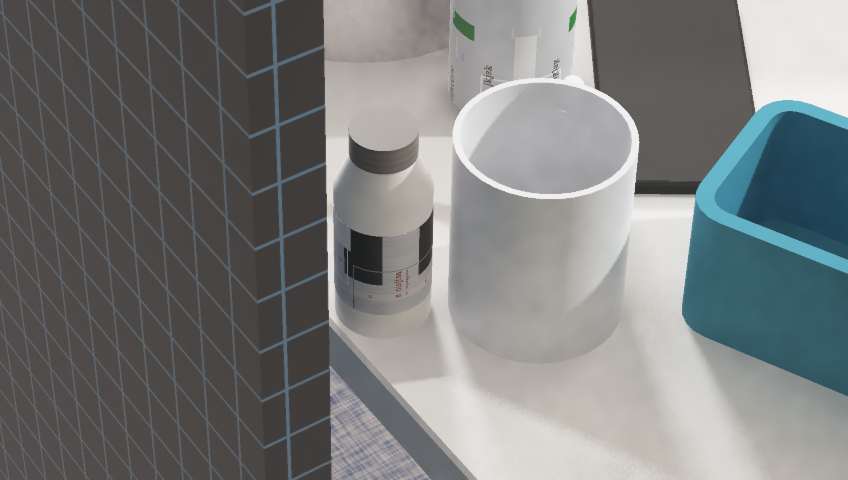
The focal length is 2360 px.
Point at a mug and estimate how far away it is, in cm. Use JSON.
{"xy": [535, 245], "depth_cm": 99.6}
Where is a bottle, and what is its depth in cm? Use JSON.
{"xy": [383, 226], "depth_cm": 100.8}
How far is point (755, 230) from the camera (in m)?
1.008
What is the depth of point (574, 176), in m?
1.066
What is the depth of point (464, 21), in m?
1.124
